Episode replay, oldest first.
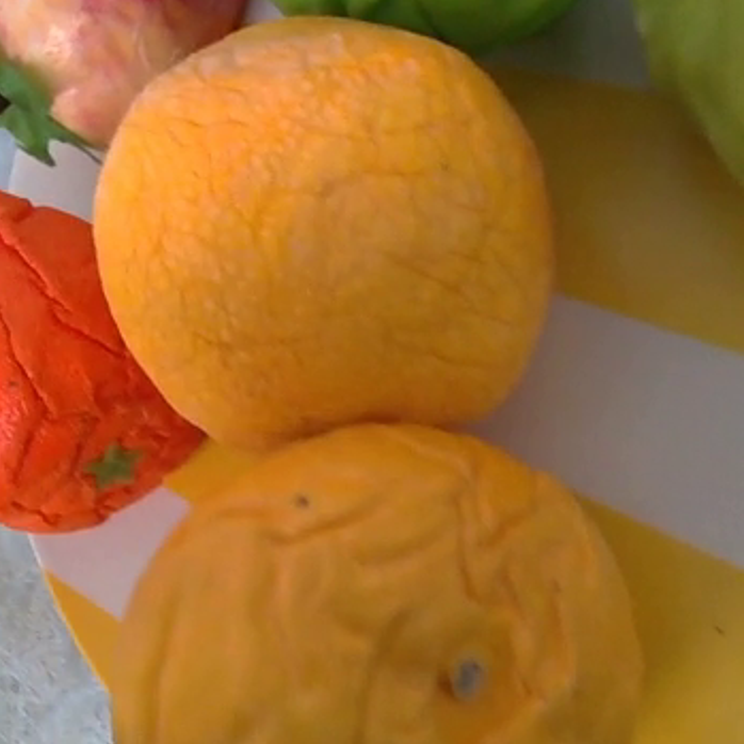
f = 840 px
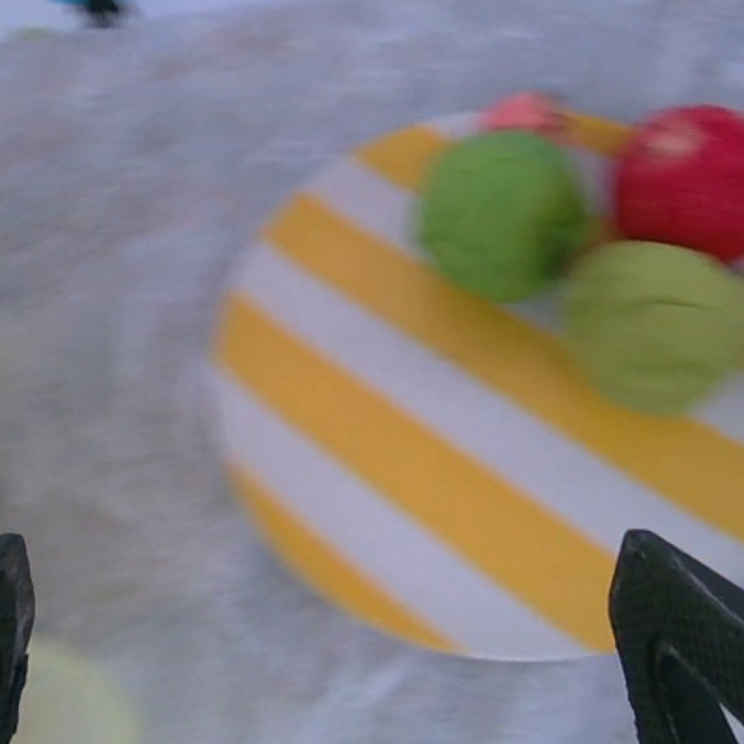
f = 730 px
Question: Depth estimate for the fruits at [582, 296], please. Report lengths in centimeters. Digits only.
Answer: 27.7

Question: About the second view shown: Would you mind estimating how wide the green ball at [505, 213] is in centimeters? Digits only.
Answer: 6.7

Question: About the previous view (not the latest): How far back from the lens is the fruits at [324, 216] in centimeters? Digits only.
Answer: 9.3

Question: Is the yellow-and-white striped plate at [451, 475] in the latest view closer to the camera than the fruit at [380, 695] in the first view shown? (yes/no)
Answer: no

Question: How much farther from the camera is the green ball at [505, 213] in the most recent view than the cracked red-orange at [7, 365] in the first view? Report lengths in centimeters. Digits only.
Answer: 14.7

